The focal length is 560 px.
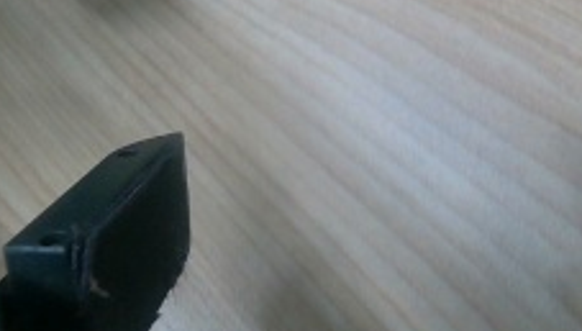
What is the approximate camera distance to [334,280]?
0.399ft

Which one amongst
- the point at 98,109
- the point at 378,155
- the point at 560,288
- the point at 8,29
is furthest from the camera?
the point at 8,29

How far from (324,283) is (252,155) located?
37 mm

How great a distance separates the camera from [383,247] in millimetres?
123

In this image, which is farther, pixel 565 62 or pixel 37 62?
pixel 37 62

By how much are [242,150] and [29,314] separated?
79 millimetres

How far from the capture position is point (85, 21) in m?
0.173

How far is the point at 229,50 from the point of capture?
0.157 meters

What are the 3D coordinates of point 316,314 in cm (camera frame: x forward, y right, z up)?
(11.9, 0.6, -3.1)

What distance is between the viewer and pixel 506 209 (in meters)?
0.121

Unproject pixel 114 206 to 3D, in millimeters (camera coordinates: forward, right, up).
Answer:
(73, -22, -5)

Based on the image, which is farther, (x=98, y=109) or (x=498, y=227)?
(x=98, y=109)

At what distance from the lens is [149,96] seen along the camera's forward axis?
15.5cm

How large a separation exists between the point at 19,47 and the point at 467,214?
0.138m

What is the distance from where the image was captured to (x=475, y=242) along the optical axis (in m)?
0.119

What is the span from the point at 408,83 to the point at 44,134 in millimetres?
98

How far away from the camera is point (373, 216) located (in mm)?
126

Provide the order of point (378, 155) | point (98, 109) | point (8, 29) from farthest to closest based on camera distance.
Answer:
point (8, 29) > point (98, 109) > point (378, 155)

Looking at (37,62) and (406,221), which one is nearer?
(406,221)

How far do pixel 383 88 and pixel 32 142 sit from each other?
9.4cm

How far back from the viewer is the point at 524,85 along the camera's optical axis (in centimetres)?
13.4

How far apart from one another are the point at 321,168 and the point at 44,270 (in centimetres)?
7.9

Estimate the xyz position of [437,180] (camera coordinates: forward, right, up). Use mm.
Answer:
(127, 34, -4)
